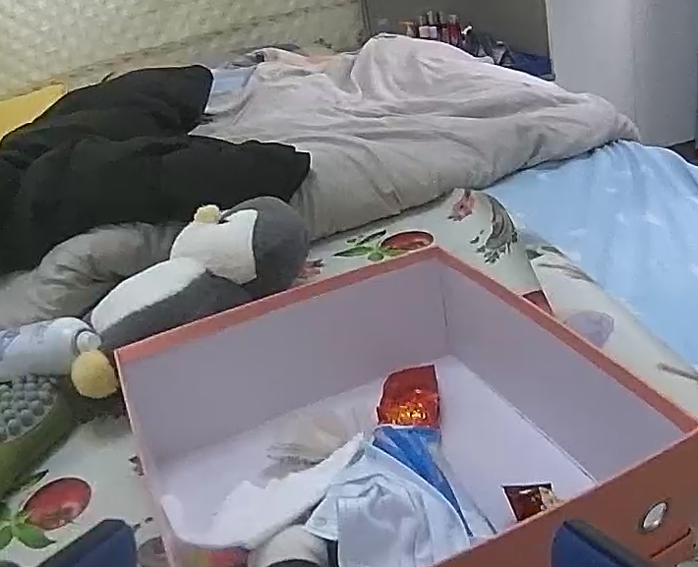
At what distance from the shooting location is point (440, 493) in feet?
1.508

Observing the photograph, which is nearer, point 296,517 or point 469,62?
point 296,517

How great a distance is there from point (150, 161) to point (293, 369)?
412 mm

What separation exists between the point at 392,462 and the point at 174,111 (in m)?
0.901

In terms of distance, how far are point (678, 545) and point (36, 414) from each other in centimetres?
59.1

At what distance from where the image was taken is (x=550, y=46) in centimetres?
216.6

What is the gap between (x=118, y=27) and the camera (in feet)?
6.775

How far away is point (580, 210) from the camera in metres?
0.973

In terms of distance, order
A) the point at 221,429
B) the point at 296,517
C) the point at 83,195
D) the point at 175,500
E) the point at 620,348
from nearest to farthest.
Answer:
1. the point at 296,517
2. the point at 620,348
3. the point at 175,500
4. the point at 221,429
5. the point at 83,195

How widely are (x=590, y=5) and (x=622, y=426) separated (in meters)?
2.068

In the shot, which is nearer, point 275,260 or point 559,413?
point 559,413

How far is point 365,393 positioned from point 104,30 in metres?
1.806

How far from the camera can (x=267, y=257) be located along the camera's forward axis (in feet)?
2.589

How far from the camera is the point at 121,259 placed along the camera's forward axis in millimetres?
916

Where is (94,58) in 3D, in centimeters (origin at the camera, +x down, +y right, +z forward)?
(-70.3, -76.8, 207.2)

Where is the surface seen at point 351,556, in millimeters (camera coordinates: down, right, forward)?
(160, 2, 408)

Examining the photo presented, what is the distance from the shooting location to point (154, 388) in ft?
1.995

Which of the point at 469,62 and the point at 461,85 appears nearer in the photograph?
the point at 461,85

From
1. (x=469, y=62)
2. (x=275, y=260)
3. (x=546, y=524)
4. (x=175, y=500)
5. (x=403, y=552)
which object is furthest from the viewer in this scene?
(x=469, y=62)

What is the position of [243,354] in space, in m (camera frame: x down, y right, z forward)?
(0.061, -0.092, 0.634)

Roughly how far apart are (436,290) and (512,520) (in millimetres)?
248

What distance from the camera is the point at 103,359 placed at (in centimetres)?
66.4

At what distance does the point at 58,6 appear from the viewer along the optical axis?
198.6cm
